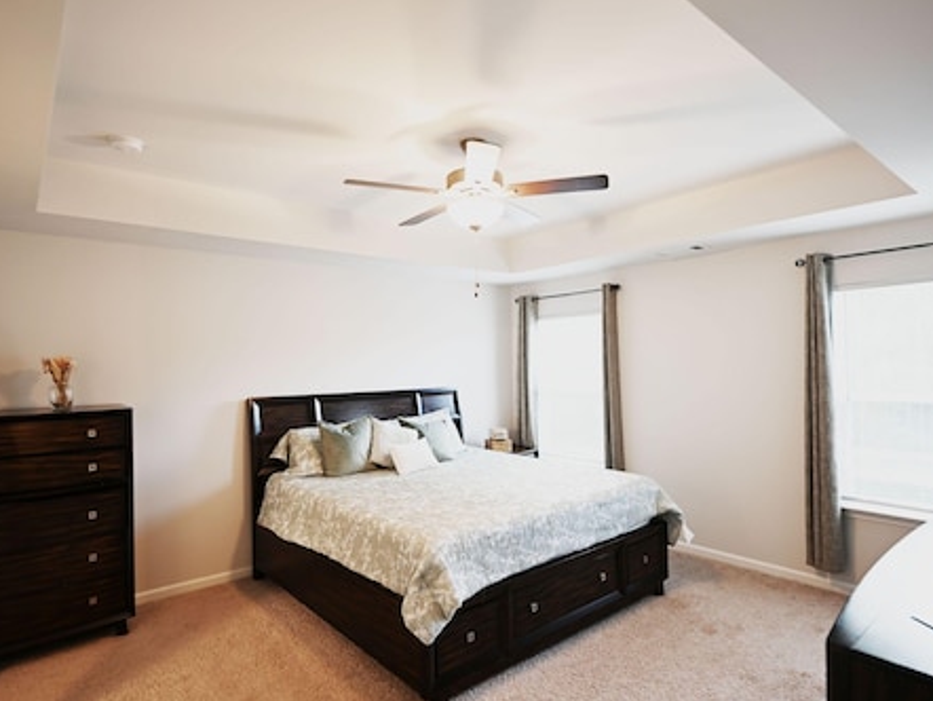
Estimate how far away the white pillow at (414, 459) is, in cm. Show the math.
Edges: (391, 463), (432, 450)
True span ~ 31.8 cm
Span in pixels = sqrt((432 - 391)**2 + (463 - 450)**2) = 43 px
Focal length ~ 540 px
Depth = focal length * true span / span in pixels = 540 * 31.8 / 43 = 399.3 cm
